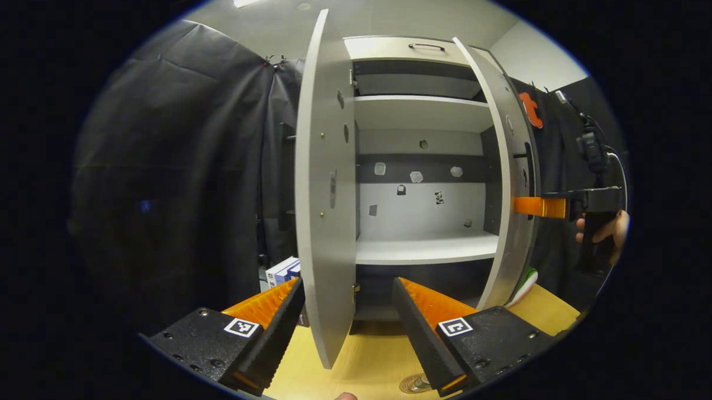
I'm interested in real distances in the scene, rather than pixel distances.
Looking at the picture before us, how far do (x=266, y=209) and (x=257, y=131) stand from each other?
38.0cm

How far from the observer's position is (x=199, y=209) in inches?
17.87

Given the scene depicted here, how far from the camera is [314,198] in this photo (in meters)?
0.18

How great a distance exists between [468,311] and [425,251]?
391mm

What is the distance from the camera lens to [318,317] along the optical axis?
17.3 centimetres

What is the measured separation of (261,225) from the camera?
72.7cm

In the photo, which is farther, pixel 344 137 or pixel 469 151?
pixel 469 151

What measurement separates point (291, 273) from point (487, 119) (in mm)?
807

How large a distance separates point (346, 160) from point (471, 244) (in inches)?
17.80

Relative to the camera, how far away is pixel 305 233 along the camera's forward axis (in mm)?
166

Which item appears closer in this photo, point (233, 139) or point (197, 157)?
point (197, 157)

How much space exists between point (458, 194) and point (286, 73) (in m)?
1.05

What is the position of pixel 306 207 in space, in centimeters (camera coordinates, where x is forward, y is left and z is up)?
(16.5, 4.4, -0.8)

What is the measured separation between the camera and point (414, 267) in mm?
645

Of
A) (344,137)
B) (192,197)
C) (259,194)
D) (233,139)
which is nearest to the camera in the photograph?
(344,137)

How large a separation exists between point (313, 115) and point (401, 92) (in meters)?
0.64

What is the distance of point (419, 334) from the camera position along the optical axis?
0.07 meters

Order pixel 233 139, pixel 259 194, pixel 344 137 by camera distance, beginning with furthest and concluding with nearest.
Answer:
pixel 259 194, pixel 233 139, pixel 344 137

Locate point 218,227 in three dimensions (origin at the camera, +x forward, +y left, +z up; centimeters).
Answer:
(54.3, 49.2, -11.5)

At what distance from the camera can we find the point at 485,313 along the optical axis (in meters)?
0.07

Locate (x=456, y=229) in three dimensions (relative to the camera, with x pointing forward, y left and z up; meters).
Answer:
(0.646, -0.388, -0.128)

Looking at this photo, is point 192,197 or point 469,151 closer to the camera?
point 192,197

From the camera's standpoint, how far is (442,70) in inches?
16.29
